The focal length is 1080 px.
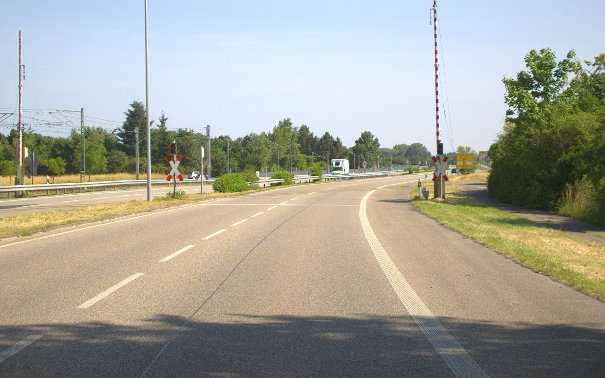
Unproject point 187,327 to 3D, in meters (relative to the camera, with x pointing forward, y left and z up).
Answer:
(10.33, 1.09, -1.35)

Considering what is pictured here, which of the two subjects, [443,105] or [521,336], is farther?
[443,105]

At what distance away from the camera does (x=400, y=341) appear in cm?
954

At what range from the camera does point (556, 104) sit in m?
48.8

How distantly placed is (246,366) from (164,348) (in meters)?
1.07

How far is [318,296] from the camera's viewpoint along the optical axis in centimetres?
1299

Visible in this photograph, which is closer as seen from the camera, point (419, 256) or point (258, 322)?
point (258, 322)

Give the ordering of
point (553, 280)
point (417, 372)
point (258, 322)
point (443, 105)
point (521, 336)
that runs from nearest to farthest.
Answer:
point (417, 372)
point (521, 336)
point (258, 322)
point (553, 280)
point (443, 105)

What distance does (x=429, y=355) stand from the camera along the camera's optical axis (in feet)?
28.9

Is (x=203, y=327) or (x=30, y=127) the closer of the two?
(x=203, y=327)

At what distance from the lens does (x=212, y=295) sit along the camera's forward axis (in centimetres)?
1300

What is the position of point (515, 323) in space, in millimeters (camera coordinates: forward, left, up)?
(10717, -2129, -1368)

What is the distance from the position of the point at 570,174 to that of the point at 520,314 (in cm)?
3568

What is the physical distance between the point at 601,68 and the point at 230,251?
4134 centimetres

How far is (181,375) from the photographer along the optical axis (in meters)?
7.87

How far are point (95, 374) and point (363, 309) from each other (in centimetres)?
440

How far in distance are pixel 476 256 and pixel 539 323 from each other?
8.11m

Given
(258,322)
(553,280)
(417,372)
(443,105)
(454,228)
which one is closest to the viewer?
(417,372)

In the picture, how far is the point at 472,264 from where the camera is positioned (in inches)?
687

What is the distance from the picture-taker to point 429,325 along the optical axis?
10.6 metres

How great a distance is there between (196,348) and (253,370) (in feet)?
3.58

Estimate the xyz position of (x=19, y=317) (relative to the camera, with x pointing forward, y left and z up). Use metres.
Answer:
(10.94, 2.85, -1.33)

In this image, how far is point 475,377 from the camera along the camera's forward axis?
7.95 metres
